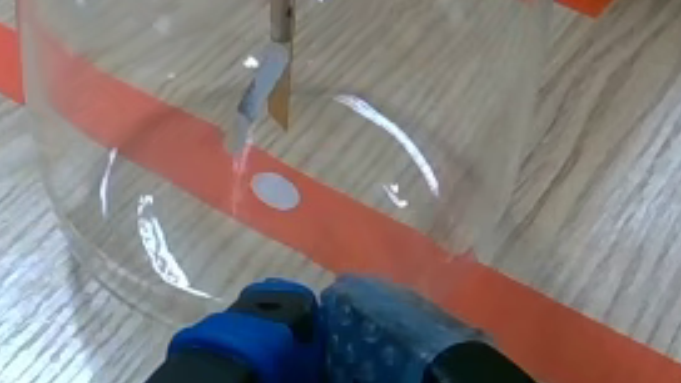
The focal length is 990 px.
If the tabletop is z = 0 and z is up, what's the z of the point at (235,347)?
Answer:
5.6 centimetres
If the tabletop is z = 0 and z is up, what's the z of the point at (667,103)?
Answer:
0.0 centimetres
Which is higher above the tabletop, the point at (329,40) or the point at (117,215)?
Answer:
the point at (329,40)
